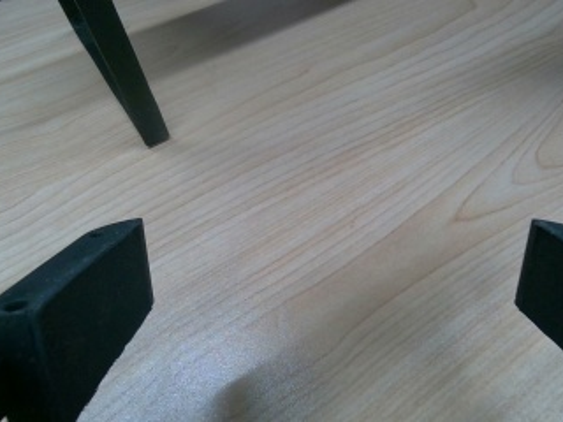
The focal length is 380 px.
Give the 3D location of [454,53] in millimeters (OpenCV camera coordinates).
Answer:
(88, -80, 190)

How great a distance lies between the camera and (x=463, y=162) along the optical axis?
0.458ft

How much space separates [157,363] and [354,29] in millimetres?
205

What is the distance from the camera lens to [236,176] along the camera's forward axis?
0.497 feet

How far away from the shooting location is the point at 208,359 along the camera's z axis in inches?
4.13

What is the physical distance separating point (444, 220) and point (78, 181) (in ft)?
0.475

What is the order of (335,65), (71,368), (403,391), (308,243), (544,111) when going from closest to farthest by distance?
(71,368) → (403,391) → (308,243) → (544,111) → (335,65)

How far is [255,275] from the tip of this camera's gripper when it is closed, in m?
0.026

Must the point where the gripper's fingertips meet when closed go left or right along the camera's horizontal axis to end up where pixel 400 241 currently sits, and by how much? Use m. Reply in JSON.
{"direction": "right", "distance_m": 0.025}

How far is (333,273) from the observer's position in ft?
0.383

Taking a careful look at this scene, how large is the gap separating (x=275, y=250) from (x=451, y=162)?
0.074 meters

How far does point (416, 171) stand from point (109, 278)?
0.360ft

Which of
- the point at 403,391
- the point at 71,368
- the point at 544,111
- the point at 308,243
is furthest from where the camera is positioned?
the point at 544,111

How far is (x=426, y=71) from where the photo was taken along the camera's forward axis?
0.601 feet

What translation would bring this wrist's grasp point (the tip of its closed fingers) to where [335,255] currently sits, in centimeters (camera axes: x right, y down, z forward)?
(0.4, 0.7, 0.8)

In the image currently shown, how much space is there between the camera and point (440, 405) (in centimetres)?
8.9

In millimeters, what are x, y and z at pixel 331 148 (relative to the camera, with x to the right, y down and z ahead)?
(20, -25, 155)

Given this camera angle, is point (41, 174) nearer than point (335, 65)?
Yes

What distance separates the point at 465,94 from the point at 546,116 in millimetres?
33

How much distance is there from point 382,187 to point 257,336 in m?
0.069

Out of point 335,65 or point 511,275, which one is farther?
point 335,65

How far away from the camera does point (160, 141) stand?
17.1 centimetres

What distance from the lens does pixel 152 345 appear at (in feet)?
0.359

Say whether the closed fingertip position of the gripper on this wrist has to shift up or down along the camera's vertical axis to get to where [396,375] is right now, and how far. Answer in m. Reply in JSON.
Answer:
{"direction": "down", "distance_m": 0.034}

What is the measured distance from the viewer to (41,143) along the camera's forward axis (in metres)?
0.185

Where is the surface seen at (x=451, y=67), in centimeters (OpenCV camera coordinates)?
(8.3, -7.0, 18.3)

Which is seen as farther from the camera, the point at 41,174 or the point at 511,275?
the point at 41,174
